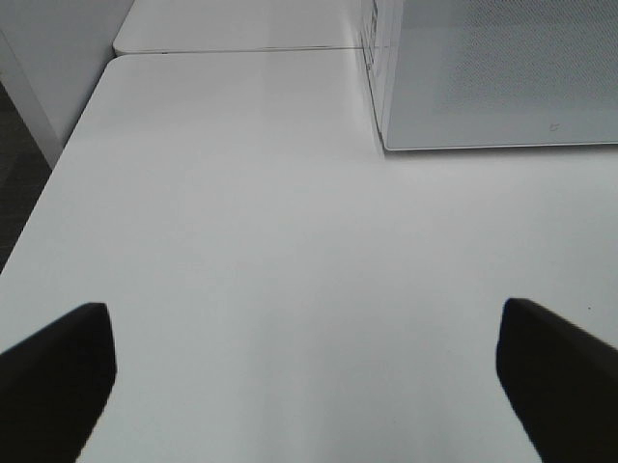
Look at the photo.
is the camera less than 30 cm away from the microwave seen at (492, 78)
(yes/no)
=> No
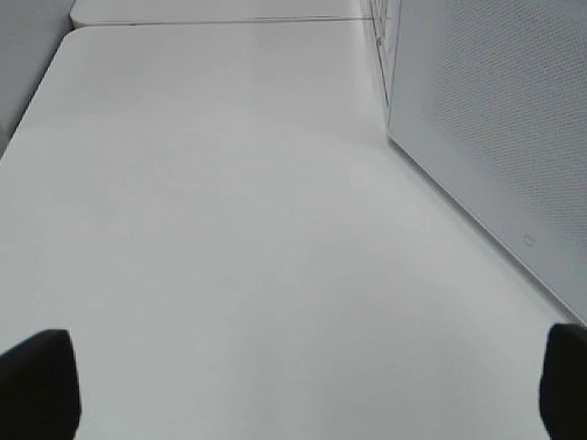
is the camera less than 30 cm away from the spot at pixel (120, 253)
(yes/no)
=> No
